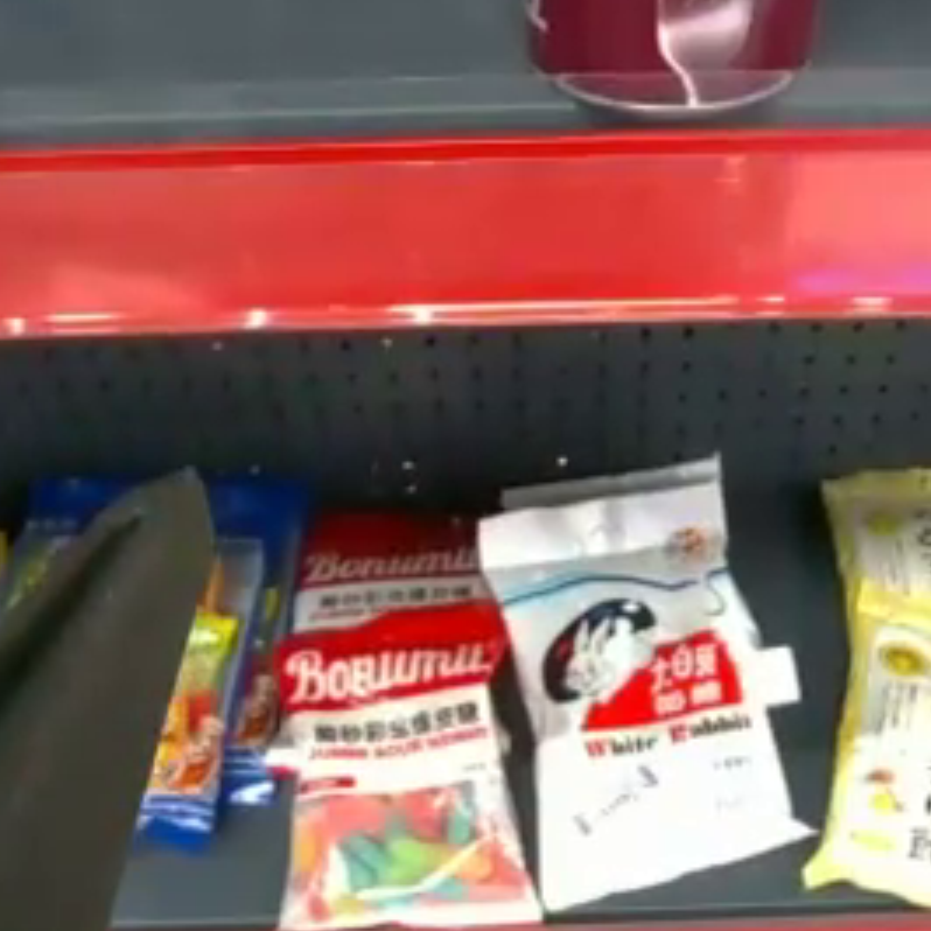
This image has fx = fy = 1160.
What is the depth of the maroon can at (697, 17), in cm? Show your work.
Actual size ≈ 6.0 cm
Endpoints: (530, 17), (813, 17)
Size in pixels = 813 - 530 = 283 px
Distance = focal length · actual size / size in pixels = 1160 · 6.0 / 283 = 24.6 cm
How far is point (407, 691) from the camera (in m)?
0.590
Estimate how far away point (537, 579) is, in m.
0.625
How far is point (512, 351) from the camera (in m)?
0.657
